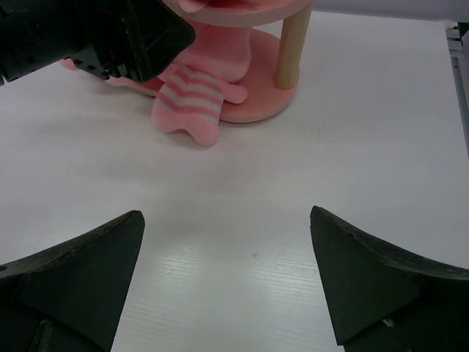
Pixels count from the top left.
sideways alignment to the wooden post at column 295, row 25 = right 3.0 in
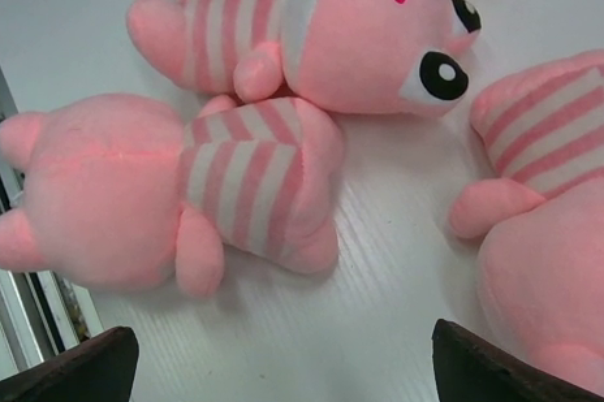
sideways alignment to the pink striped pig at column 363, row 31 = right 1.5 in
